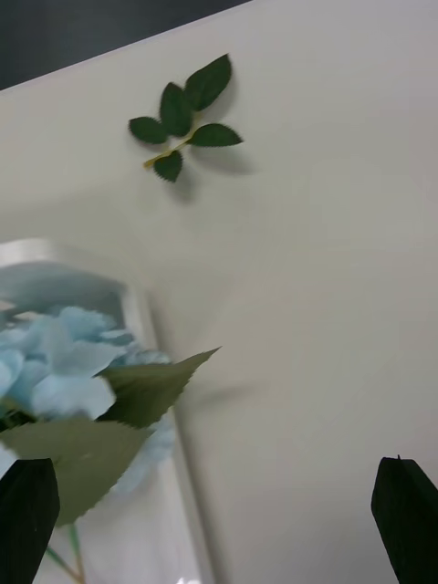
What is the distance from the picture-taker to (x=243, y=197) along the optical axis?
1.084ft

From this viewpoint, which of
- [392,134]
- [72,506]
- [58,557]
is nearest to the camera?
[72,506]

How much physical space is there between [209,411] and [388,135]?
11.88 inches

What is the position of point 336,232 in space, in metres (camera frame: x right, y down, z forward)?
(0.107, -0.054, 0.321)

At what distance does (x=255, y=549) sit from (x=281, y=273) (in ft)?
0.74

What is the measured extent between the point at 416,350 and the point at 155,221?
0.26m

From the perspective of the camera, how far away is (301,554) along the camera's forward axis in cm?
28.0

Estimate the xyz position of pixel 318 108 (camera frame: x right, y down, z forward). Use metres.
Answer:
(0.097, -0.178, 0.343)

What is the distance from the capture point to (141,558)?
0.28m

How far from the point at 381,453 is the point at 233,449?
0.12m

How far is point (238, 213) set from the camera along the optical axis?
1.076ft

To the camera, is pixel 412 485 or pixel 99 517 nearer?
pixel 412 485

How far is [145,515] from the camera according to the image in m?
0.28

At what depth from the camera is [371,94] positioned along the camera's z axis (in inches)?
13.49

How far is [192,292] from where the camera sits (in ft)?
1.04

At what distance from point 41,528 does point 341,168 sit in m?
0.34

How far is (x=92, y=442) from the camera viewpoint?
204mm

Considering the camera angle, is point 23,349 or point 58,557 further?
point 58,557

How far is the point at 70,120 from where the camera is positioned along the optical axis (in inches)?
13.83

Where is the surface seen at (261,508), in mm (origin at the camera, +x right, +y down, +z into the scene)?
(36, 175, 286)

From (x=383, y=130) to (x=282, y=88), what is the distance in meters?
0.11

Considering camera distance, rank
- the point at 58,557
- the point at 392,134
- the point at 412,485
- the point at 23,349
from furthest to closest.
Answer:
the point at 392,134 > the point at 58,557 > the point at 23,349 > the point at 412,485

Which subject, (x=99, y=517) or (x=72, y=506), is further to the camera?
(x=99, y=517)
